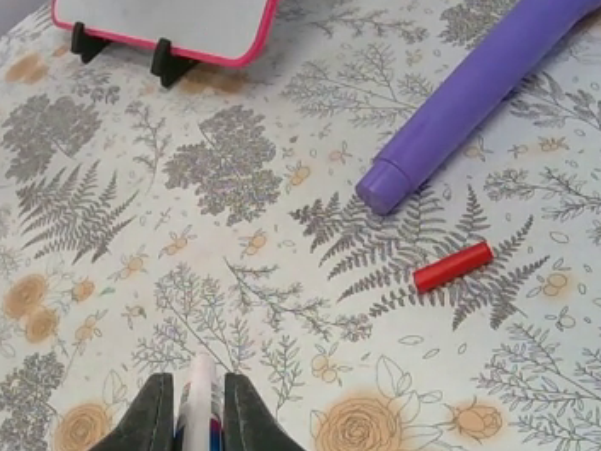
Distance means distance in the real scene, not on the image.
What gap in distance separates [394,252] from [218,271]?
0.113 m

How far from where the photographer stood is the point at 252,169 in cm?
48.4

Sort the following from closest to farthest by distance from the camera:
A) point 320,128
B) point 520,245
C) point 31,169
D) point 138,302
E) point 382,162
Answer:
point 520,245
point 382,162
point 138,302
point 320,128
point 31,169

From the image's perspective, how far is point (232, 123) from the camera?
0.527 m

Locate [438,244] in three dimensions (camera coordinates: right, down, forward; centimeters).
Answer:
(7.5, 1.1, 38.6)

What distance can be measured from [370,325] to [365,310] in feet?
0.036

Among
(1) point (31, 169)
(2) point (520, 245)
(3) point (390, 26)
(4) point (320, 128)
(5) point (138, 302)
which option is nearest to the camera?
(2) point (520, 245)

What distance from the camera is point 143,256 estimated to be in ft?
1.528

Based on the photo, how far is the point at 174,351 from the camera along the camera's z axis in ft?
1.311

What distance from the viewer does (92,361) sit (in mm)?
417

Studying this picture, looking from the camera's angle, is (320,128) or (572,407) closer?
(572,407)

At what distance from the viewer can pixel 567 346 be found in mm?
323

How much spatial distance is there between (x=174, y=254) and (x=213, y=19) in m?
0.202

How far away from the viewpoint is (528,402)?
12.23 inches

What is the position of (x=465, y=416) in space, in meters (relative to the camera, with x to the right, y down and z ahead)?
(0.076, 0.089, 0.315)

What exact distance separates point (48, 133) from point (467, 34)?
0.379m

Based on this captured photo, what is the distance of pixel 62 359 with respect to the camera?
428mm

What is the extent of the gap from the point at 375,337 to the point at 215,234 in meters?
0.146

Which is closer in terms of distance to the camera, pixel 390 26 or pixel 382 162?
pixel 382 162

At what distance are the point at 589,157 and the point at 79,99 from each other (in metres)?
0.458

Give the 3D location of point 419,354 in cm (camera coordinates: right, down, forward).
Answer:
(6.0, 6.6, 34.4)

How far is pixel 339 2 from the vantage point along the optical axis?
0.579m
